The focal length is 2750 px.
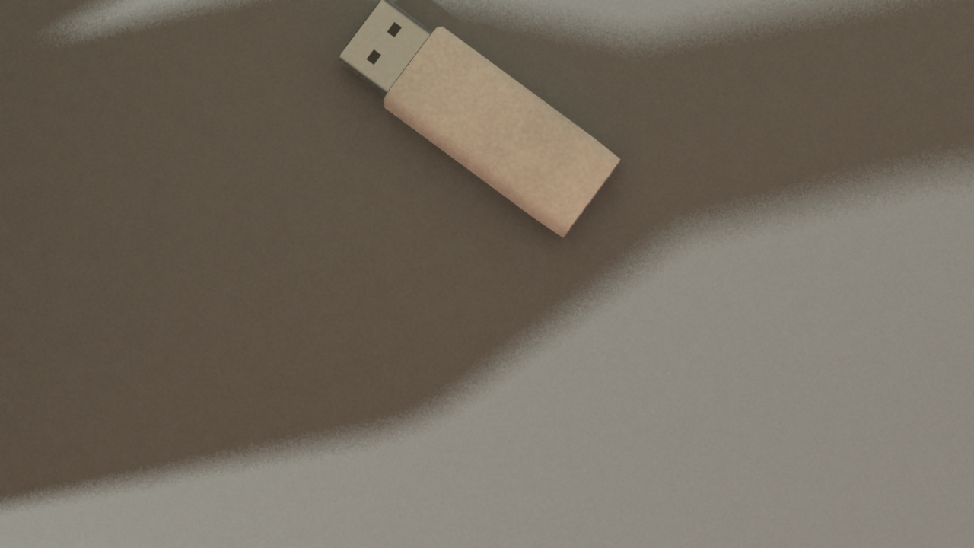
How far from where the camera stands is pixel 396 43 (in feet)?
1.65

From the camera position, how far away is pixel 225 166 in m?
0.51

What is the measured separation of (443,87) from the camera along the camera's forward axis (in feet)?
1.64

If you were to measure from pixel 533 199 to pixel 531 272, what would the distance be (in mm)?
16

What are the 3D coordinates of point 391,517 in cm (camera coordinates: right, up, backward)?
(-1.8, -4.5, -50.6)

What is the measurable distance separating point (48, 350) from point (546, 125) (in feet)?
0.33

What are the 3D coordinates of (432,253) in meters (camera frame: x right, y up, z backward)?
(-0.010, 0.004, -0.509)

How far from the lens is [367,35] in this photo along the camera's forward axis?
1.651ft

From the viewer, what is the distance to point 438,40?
502 mm

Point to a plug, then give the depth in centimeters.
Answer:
(480,116), 50.1 centimeters

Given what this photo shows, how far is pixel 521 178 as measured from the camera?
1.641 feet

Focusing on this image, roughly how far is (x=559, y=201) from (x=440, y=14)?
0.141 ft

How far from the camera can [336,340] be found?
1.666 ft

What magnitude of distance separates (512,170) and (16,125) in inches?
3.66

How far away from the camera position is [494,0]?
1.679 ft
